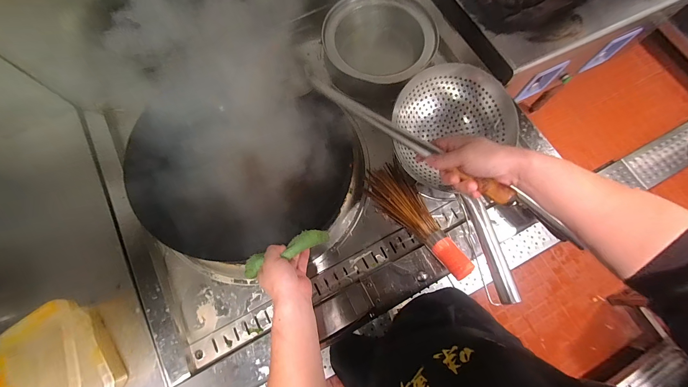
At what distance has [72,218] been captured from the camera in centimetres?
80.4

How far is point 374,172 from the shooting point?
720 mm

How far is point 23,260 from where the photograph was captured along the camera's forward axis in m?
0.750

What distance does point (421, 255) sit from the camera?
65.8 cm

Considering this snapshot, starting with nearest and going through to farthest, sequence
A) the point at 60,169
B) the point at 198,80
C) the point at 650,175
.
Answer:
1. the point at 198,80
2. the point at 60,169
3. the point at 650,175

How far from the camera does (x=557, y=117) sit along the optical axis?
5.812 feet

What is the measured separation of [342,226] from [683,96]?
252.2cm

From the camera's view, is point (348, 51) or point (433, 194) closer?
point (433, 194)

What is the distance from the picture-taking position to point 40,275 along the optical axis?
2.469 ft

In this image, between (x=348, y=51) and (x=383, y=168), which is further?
(x=348, y=51)

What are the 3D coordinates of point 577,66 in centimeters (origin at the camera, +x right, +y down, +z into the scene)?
(90.2, -49.0, 113.8)

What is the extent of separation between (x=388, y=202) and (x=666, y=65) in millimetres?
2489

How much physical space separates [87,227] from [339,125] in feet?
2.474

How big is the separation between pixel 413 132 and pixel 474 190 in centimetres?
31.8

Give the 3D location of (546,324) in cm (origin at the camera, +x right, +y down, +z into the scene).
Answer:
(95.6, 61.7, 139.1)

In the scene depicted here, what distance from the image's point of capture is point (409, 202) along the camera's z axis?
2.172ft

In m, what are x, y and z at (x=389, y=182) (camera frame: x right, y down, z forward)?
(0.107, -0.026, 0.697)

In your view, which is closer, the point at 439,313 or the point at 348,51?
the point at 439,313

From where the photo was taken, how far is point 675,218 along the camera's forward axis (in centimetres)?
29.2

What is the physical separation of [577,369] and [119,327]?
5.881ft

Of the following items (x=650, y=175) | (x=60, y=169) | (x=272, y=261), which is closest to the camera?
(x=272, y=261)

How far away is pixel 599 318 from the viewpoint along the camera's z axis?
1.430 metres

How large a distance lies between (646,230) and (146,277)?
840 mm
